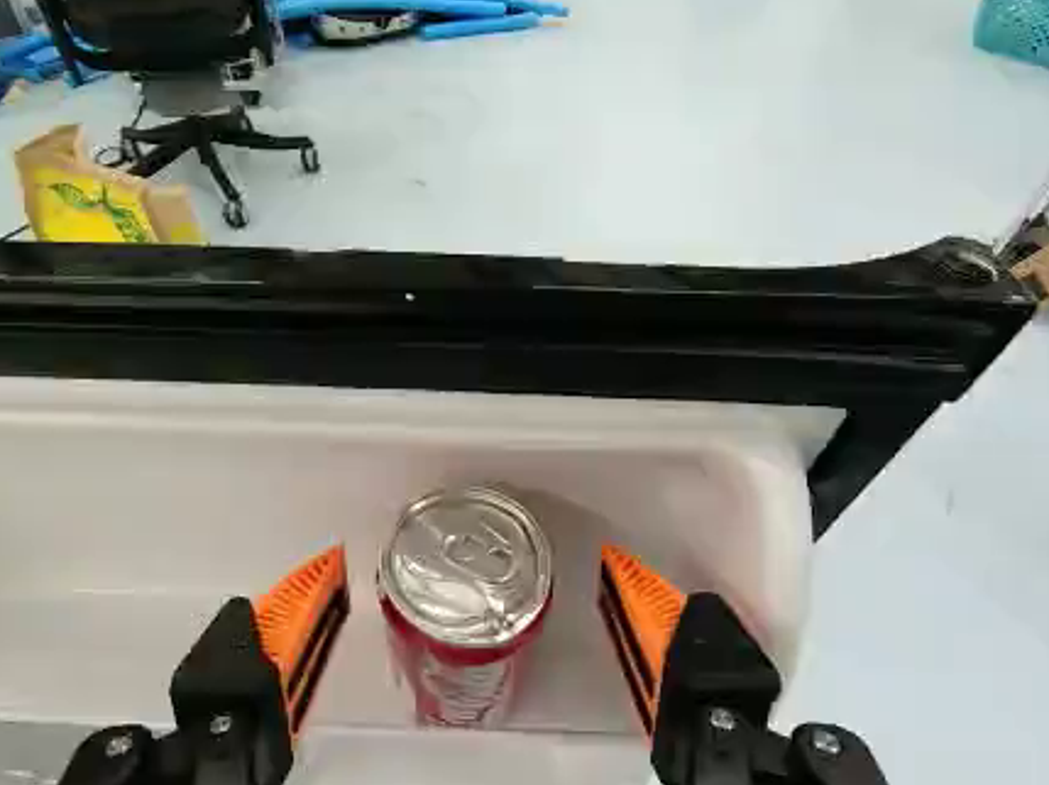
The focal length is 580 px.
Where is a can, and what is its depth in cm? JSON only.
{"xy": [470, 558], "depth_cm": 17.6}
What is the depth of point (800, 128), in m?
2.180
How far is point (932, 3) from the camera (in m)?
3.352
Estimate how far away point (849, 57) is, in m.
2.698
